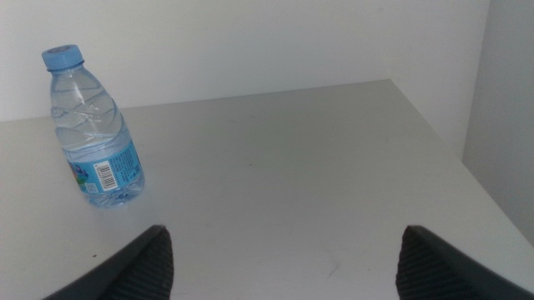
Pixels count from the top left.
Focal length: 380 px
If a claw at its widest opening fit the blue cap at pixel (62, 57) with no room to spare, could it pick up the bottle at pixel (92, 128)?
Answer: No
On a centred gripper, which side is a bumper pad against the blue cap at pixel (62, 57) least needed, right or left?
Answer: Right
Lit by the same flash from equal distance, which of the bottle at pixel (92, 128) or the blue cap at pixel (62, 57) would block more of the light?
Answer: The bottle
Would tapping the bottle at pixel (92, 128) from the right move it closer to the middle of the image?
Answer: No
